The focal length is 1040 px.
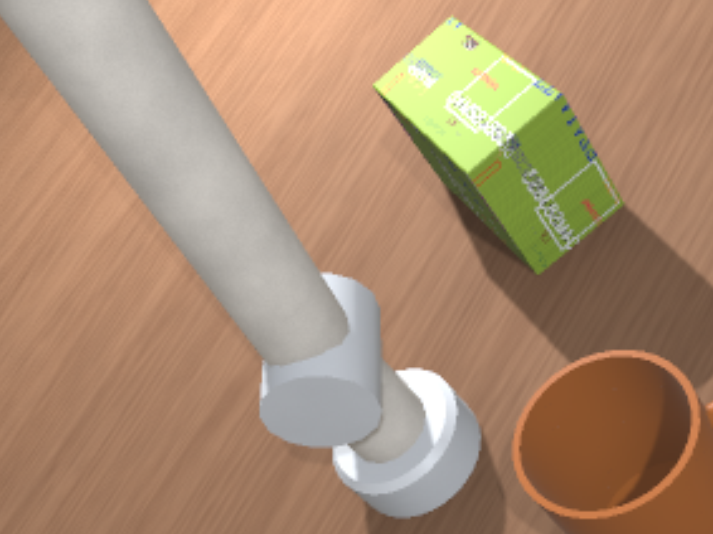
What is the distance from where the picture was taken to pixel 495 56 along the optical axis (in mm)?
583

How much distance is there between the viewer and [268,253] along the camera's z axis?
0.42m

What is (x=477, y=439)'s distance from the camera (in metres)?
0.53

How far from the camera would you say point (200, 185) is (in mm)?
388

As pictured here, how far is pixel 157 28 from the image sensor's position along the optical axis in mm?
361

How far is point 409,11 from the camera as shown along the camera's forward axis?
83.5cm

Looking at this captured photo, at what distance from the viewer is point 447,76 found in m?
0.60
